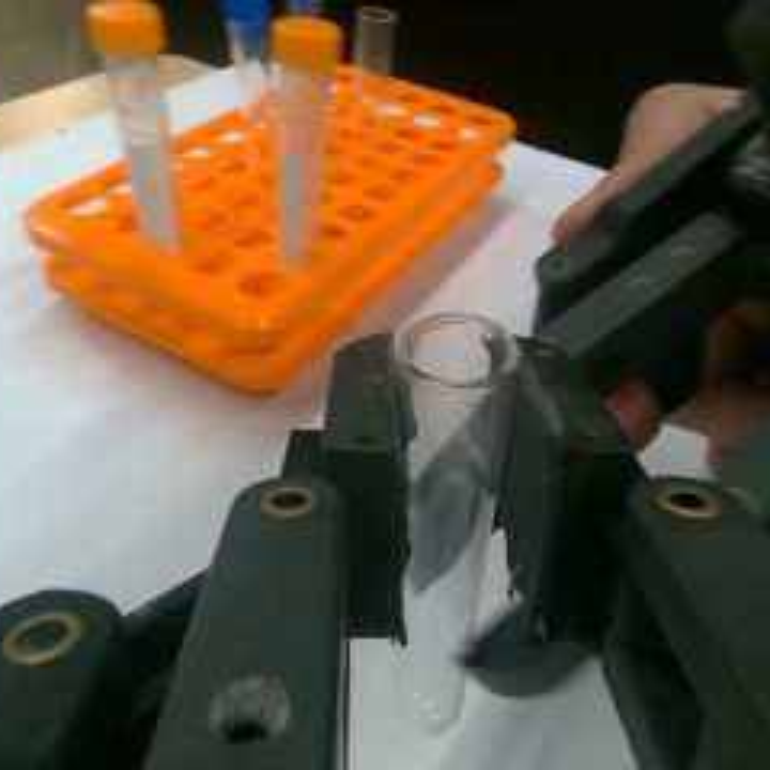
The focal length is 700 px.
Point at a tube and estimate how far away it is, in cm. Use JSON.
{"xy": [457, 354], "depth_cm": 10.5}
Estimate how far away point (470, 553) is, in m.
0.103
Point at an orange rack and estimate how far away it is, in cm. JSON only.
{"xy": [245, 312], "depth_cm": 23.9}
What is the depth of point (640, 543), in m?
0.070
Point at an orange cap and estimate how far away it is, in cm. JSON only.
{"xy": [306, 40], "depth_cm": 21.4}
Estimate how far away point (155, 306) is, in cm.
27.9
